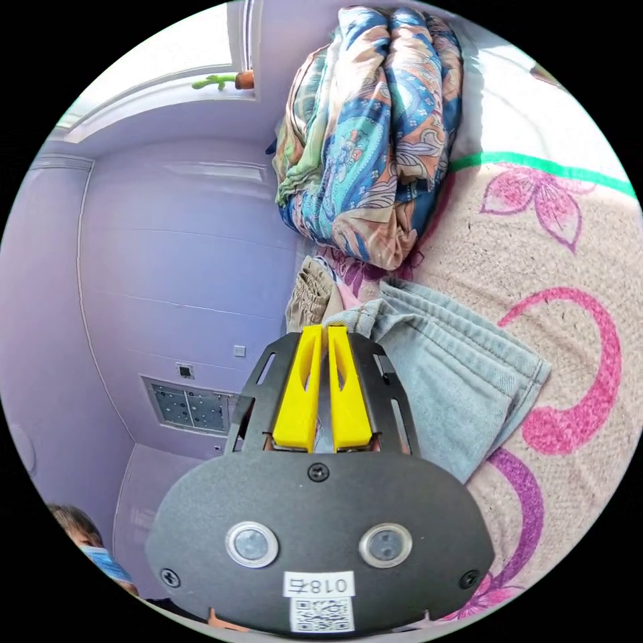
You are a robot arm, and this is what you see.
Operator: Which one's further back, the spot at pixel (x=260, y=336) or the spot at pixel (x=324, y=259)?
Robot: Given the spot at pixel (x=260, y=336) and the spot at pixel (x=324, y=259), the farther one from the lens is the spot at pixel (x=260, y=336).
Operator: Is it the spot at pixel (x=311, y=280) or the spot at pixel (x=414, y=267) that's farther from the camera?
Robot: Between the spot at pixel (x=311, y=280) and the spot at pixel (x=414, y=267), the greater distance from the camera belongs to the spot at pixel (x=311, y=280).
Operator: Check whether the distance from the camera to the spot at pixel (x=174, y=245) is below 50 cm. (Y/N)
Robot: N
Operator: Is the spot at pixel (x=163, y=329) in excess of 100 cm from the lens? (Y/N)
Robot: Y
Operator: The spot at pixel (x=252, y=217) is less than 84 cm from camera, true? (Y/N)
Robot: N
